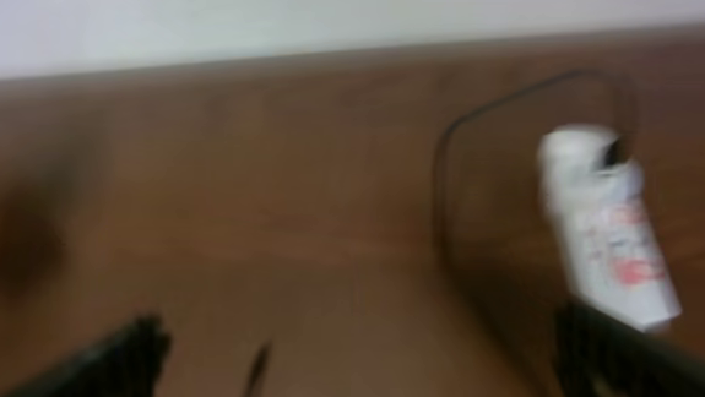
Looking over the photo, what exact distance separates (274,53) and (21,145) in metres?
0.417

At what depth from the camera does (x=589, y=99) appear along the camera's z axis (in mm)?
480

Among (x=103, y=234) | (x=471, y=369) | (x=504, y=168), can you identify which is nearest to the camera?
(x=471, y=369)

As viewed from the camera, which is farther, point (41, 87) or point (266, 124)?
point (41, 87)

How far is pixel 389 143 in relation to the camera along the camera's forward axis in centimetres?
48.9

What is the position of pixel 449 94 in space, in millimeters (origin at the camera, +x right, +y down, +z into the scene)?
(127, -135, 521)

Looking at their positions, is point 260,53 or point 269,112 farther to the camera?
point 260,53

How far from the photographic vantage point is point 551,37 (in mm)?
553

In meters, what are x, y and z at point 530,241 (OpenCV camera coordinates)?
(0.174, 0.043, 0.391)

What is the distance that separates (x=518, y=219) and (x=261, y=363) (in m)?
0.287

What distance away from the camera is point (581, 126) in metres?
0.460

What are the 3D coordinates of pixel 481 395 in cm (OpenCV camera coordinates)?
(10.5, 16.1, 32.5)

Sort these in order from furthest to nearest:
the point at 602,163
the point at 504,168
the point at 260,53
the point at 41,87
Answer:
the point at 41,87, the point at 260,53, the point at 504,168, the point at 602,163

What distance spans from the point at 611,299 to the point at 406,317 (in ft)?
0.558

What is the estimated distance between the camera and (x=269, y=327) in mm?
384

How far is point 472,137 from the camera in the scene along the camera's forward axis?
1.559ft

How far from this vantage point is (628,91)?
18.83 inches

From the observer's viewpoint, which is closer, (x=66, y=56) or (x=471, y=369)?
(x=471, y=369)

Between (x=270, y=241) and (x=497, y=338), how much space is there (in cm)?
24.5

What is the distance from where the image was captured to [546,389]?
0.320 m

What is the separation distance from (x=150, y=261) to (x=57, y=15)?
1.453 ft

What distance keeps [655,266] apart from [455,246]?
167 mm

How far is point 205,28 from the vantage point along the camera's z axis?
59.6 cm
